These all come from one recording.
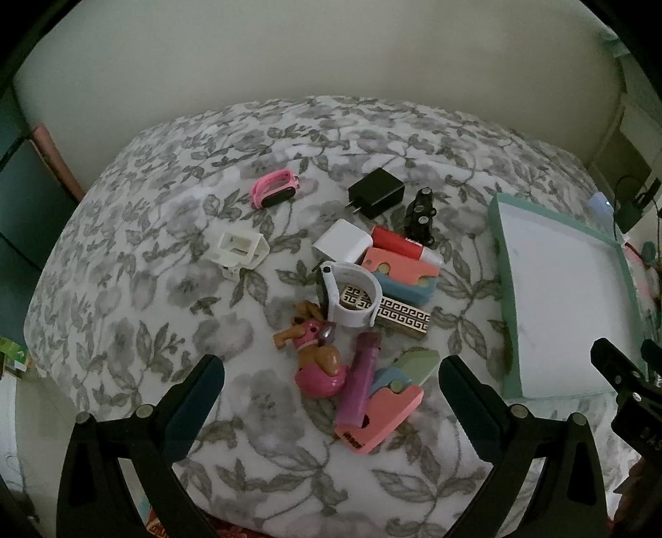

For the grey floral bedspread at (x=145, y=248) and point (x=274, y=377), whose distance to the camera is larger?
The grey floral bedspread at (x=145, y=248)
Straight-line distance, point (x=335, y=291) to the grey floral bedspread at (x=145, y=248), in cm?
~28.9 centimetres
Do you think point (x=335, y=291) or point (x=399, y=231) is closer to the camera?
Point (x=335, y=291)
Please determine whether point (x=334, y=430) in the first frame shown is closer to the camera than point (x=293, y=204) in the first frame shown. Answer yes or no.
Yes
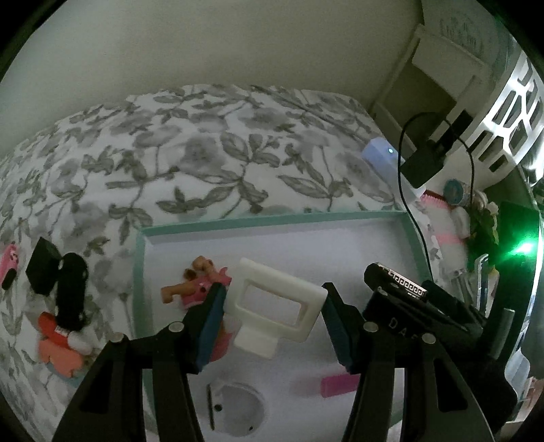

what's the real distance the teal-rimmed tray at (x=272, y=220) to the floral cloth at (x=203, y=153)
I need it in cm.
~12.7 centimetres
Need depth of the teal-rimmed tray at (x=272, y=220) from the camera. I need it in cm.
~18.6 centimetres
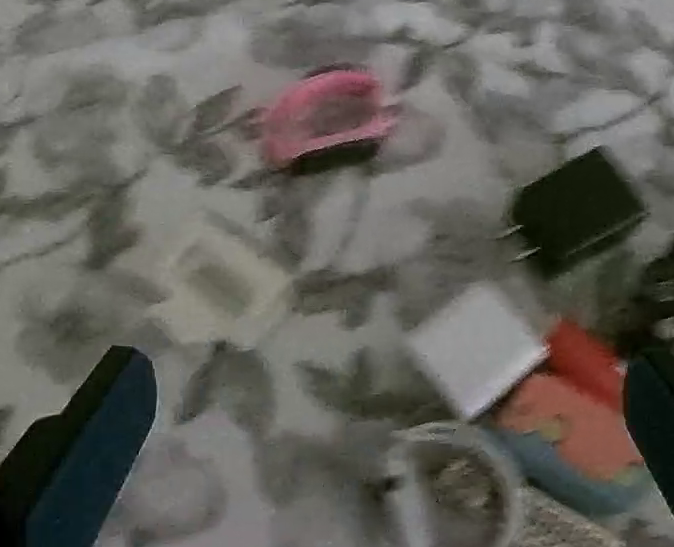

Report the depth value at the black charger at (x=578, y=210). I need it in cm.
~25.5 centimetres
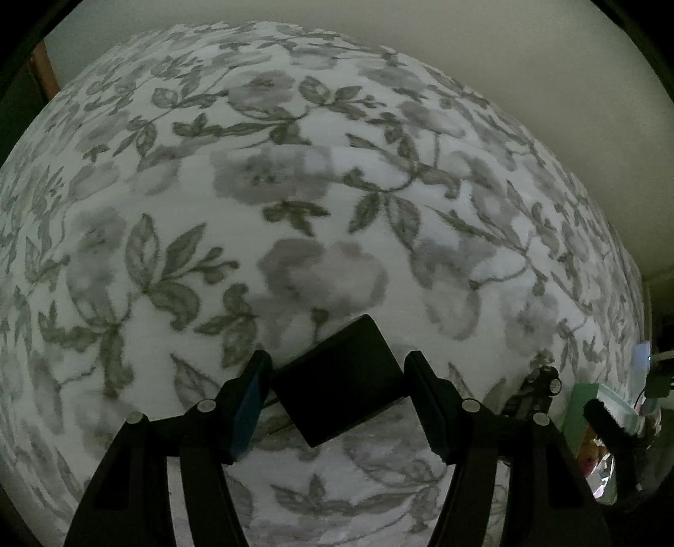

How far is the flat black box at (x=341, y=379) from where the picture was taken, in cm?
~9.9 centimetres
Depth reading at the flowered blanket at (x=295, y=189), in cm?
~14.7 centimetres
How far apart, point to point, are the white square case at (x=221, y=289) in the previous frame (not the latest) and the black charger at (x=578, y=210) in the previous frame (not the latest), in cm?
~15.7 centimetres
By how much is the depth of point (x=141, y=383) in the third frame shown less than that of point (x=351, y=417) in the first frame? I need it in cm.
5.0 centimetres
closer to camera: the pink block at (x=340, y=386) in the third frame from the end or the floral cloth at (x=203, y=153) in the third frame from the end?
The pink block
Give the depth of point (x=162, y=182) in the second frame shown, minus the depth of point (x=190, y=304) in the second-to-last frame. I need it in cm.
-4.5 centimetres
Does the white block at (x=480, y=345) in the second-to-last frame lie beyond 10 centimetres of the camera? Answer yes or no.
Yes
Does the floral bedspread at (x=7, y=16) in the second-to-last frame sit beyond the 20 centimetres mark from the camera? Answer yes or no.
Yes
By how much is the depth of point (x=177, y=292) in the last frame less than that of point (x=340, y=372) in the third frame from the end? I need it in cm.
3.6 centimetres
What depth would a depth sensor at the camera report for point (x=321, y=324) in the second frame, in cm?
~17.7 centimetres
